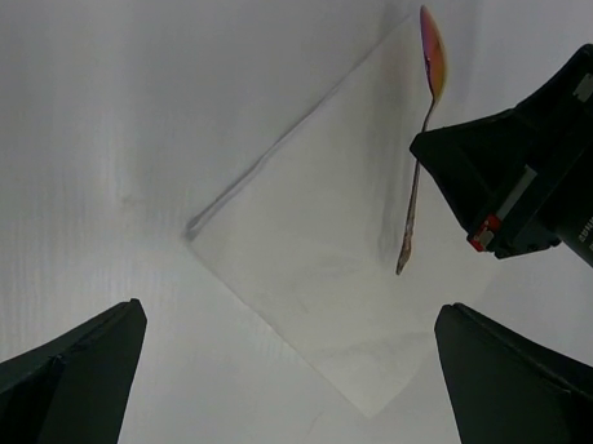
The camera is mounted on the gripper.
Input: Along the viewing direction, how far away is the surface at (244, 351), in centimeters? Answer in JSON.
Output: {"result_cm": 31.9}
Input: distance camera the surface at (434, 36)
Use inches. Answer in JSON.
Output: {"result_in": 13.4}
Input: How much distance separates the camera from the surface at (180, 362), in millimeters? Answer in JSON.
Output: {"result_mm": 303}
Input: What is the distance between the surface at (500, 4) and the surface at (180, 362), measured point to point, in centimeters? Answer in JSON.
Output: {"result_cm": 32.5}
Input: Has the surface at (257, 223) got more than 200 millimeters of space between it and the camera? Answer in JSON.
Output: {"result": true}
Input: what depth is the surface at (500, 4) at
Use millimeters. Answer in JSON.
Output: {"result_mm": 362}
